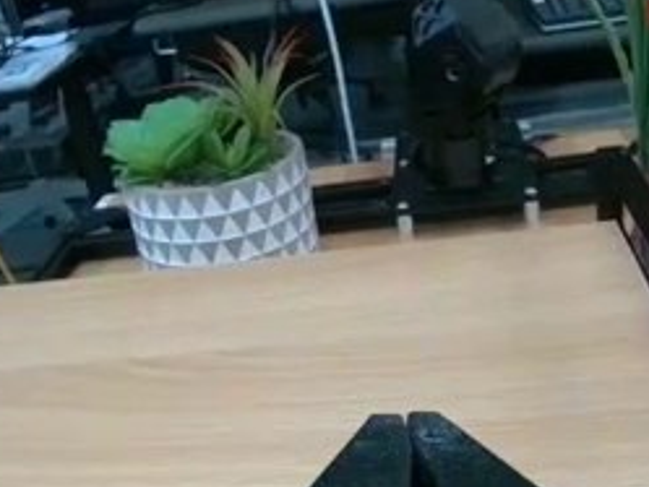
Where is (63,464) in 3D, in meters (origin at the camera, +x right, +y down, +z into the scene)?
(-0.085, 0.072, 0.266)

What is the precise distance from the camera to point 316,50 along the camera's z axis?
1.06 meters

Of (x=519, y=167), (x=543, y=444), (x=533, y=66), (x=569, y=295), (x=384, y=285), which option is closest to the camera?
(x=543, y=444)

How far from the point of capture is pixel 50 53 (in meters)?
2.14

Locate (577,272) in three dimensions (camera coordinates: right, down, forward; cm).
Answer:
(9.8, 1.2, 32.9)

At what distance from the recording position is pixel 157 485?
0.25m

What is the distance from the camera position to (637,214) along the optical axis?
1.015 feet

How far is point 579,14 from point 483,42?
382 mm

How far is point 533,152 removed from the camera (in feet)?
2.54

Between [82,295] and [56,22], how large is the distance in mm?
2347

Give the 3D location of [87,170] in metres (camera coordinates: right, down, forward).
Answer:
(-0.624, -0.189, 2.221)

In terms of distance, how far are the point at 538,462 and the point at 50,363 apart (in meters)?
0.19

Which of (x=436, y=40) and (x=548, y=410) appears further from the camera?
(x=436, y=40)

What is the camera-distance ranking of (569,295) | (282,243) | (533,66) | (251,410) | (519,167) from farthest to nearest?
(533,66) > (519,167) > (282,243) > (569,295) > (251,410)

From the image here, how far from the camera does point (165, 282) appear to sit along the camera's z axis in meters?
0.38

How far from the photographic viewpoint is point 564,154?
0.82m

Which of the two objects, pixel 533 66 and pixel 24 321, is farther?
pixel 533 66

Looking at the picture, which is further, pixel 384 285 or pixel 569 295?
pixel 384 285

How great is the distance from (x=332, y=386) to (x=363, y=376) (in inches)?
0.46

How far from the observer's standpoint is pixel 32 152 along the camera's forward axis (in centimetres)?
312.3

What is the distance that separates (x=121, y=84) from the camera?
236.4 centimetres

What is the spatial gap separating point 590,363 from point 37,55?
6.837 ft

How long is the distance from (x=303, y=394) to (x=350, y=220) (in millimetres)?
487
